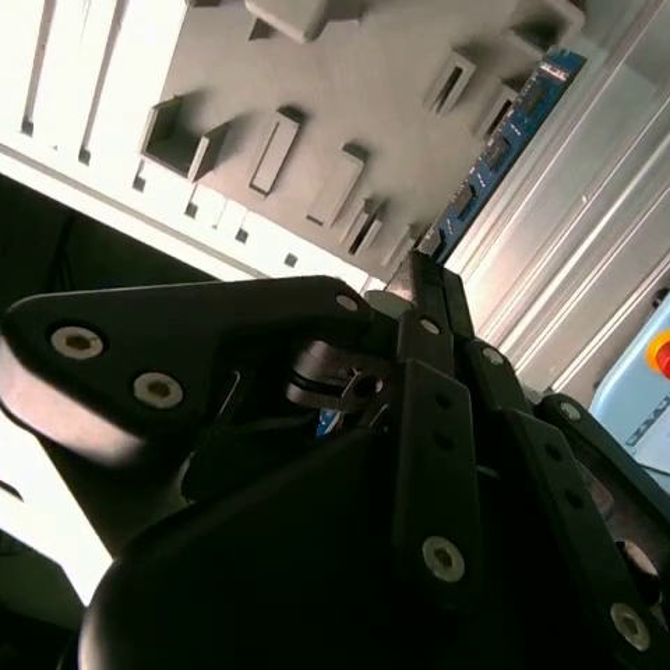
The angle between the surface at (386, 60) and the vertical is 89°.
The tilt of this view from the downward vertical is 32°.
